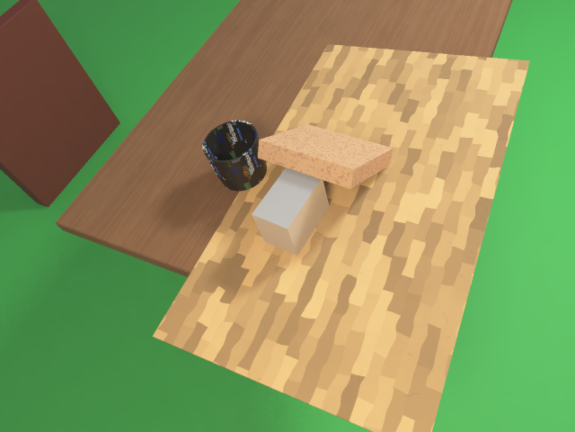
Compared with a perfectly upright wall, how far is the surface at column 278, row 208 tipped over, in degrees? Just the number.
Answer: 90
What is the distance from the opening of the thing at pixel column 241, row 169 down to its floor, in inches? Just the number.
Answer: 3
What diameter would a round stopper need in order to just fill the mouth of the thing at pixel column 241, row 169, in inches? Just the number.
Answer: 3
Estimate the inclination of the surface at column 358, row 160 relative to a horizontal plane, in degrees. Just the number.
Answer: 33
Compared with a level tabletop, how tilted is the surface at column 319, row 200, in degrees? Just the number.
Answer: 90
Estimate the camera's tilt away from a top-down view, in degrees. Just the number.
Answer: 38
